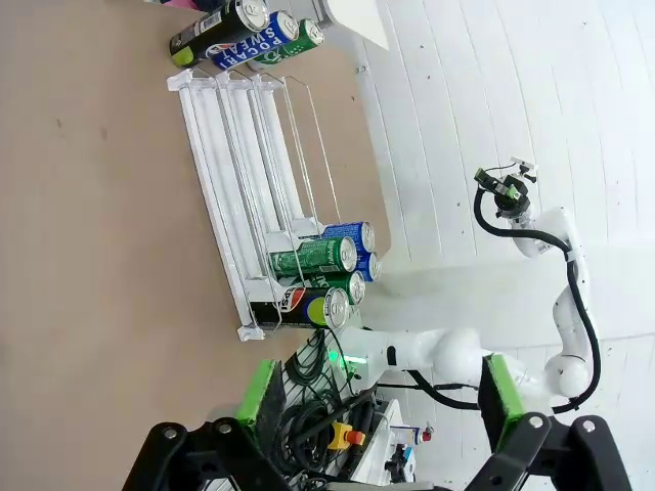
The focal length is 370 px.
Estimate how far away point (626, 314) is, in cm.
157.6
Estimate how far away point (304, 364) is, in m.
0.91
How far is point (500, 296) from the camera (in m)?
1.85
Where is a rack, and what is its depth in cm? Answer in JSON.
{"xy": [230, 109], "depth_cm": 51.9}
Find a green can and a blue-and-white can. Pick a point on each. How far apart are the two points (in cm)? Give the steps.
Green can: pixel (323, 255), depth ≈ 51.6 cm
Blue-and-white can: pixel (360, 230), depth ≈ 57.5 cm
Difference in the image plane ≈ 6.8 cm
Depth difference = 57.5 − 51.6 = 5.9 cm
Total distance = √(difference in the image plane² + depth difference²) = √(6.8² + 5.9²) = 9.0 cm
